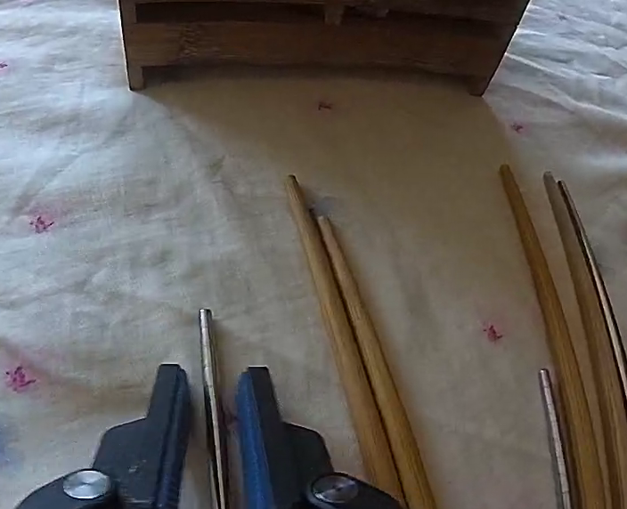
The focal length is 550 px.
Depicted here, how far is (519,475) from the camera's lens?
12.9 cm

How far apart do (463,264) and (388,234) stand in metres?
0.03

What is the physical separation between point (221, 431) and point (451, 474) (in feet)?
0.19

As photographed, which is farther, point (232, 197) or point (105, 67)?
point (105, 67)

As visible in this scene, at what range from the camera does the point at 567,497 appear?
12.6cm

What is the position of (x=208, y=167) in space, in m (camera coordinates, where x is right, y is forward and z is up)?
(-0.031, 0.160, 0.026)

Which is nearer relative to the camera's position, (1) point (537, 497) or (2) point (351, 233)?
(1) point (537, 497)

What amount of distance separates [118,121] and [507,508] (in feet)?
0.53

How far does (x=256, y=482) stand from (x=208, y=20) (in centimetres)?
13.7

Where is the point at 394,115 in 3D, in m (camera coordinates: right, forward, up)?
(0.030, 0.190, 0.049)

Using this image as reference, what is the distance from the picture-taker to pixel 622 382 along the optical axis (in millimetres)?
149

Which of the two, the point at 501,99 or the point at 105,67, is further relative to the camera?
the point at 501,99

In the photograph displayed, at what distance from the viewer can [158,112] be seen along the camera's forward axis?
169mm

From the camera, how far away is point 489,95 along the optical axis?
211 mm

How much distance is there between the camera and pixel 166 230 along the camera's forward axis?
0.15 metres

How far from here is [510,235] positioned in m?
0.17

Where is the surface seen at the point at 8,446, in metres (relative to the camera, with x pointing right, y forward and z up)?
(-0.067, 0.105, -0.045)

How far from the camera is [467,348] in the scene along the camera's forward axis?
14.6 cm

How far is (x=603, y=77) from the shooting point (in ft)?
0.80

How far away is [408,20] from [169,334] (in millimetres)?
131

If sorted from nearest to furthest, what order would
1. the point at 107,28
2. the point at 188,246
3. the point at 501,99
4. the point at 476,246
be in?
the point at 188,246 < the point at 476,246 < the point at 107,28 < the point at 501,99

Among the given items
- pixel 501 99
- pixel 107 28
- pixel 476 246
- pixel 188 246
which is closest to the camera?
pixel 188 246
